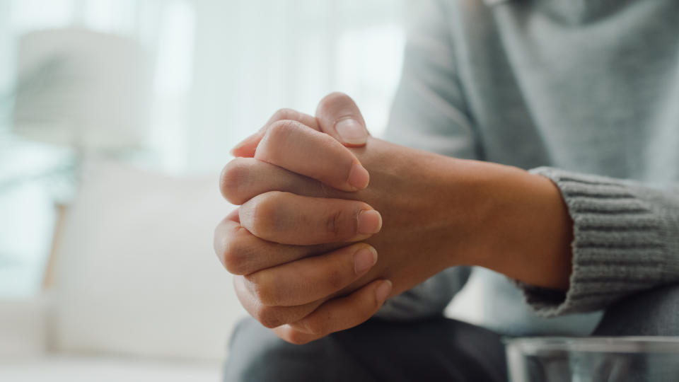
[request] Please check if the white lampshade at (82, 90)'s width goes beyond 0.8 metres. Yes or no?
[reply] no
[request] Please tell me the depth of the white lampshade at (82, 90) as seen from the camera. [m]
[reply] about 2.03 metres
